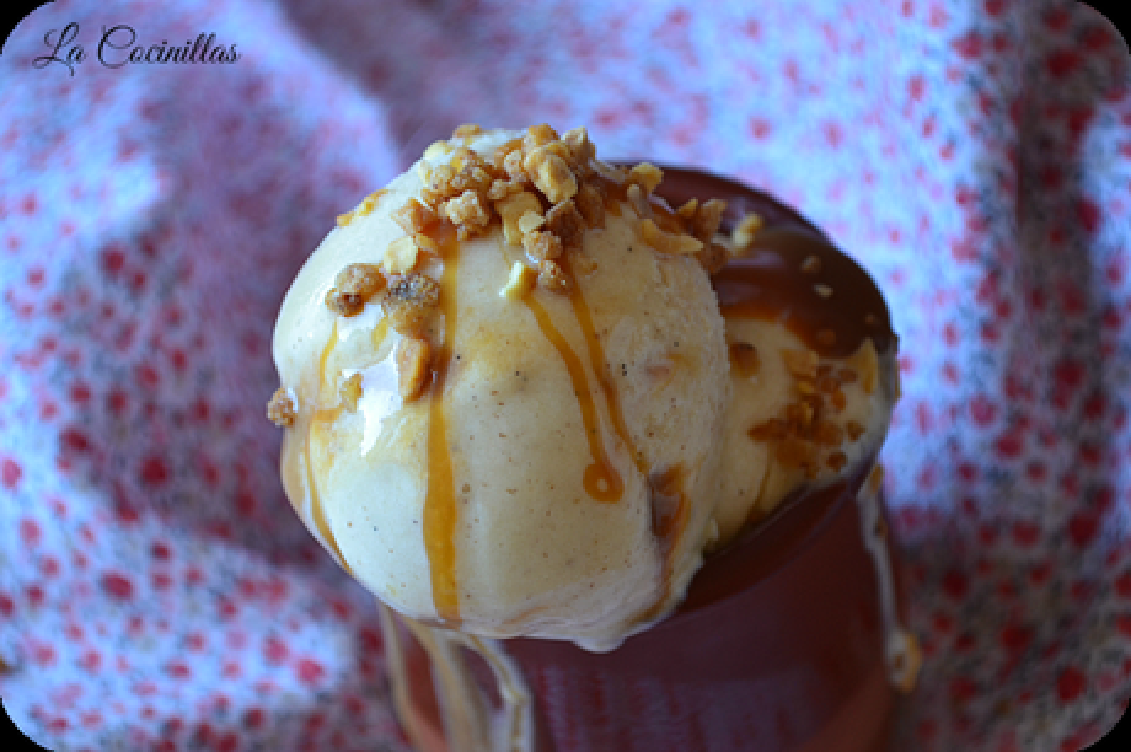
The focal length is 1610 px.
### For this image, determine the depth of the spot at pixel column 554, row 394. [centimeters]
about 19.4 cm

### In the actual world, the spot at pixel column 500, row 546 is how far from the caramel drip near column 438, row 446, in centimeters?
about 1.5 cm

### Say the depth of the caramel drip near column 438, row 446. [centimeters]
about 19.4 cm

